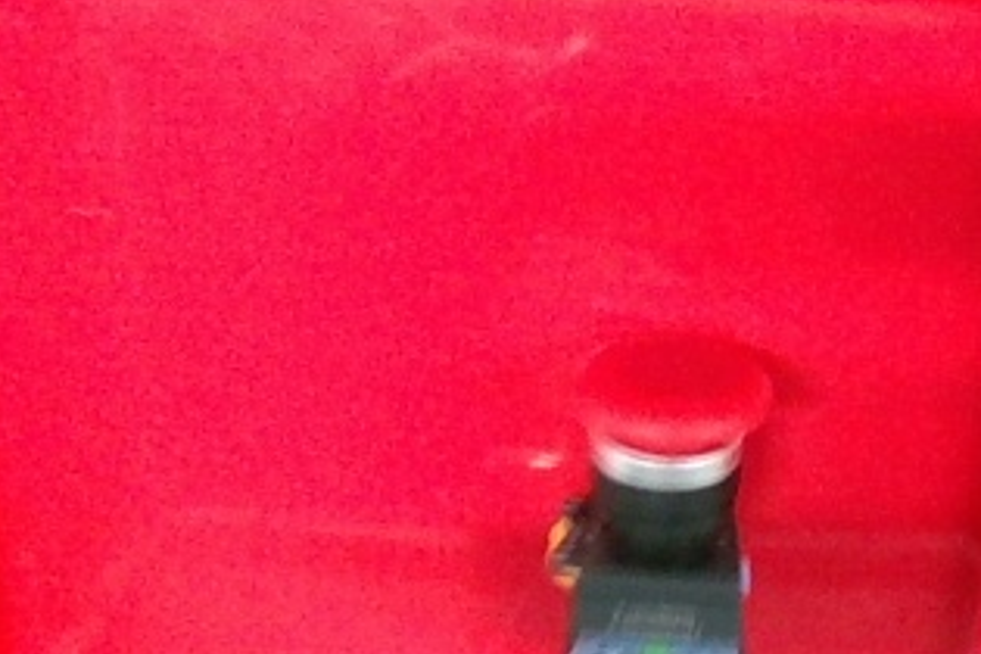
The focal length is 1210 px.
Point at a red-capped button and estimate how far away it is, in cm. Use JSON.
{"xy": [661, 393], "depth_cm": 24.3}
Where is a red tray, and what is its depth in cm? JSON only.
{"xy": [197, 160], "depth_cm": 22.9}
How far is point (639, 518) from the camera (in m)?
0.228
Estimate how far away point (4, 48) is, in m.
0.221
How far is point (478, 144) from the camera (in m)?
0.227
